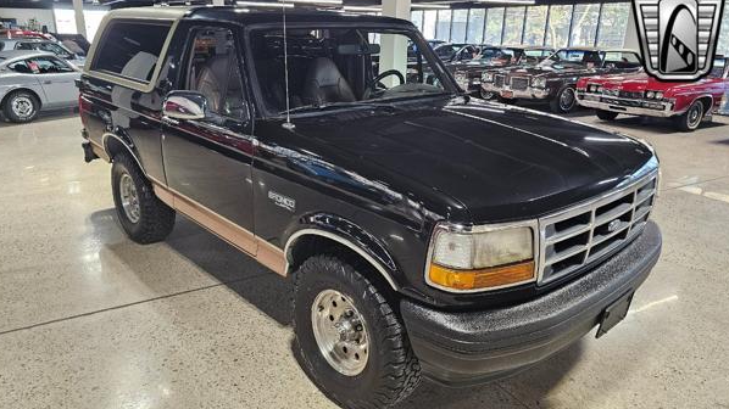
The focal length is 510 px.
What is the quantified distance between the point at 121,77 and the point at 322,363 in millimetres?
2849

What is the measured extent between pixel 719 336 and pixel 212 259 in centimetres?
350

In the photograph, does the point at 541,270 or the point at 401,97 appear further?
the point at 401,97

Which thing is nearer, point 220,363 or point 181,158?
point 220,363

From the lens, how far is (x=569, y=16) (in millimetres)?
22991

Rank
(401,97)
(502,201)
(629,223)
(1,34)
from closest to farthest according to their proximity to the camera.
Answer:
(502,201) < (629,223) < (401,97) < (1,34)

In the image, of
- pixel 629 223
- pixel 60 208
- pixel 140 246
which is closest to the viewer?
pixel 629 223

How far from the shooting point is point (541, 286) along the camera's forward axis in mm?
2052

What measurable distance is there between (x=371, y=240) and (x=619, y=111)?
9.74 m

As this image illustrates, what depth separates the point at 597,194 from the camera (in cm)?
218

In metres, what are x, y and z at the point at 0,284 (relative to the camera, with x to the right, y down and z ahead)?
(-2.59, 0.57, 3.61)

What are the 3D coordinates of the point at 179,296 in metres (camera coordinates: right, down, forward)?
(-1.26, 0.63, 3.48)

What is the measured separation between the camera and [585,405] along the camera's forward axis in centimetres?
255

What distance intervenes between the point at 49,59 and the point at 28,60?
1.31 ft

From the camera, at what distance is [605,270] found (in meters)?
2.34

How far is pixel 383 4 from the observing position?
9.51 meters

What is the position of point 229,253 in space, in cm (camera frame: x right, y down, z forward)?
(-110, 40, 417)

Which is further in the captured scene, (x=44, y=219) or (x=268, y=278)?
(x=44, y=219)

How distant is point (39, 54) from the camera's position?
1027cm

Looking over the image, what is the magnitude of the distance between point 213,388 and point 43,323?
1.35m

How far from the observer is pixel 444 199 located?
1.90 m

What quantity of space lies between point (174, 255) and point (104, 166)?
11.6 feet

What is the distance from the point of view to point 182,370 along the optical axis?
271 centimetres
